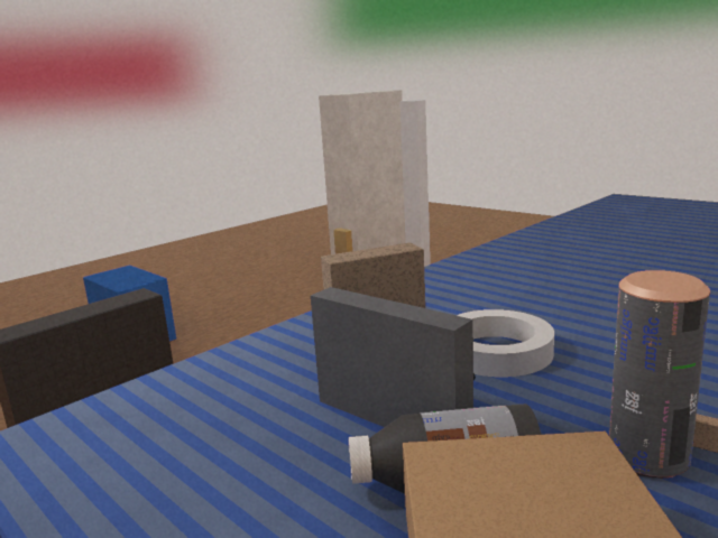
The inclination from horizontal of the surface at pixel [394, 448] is 50 degrees.
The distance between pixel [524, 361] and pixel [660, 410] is 173 mm.
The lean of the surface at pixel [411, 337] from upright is 0 degrees.
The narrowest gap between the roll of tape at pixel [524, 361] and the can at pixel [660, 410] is 120 mm.
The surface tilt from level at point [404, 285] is 90 degrees.
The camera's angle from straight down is 73 degrees.
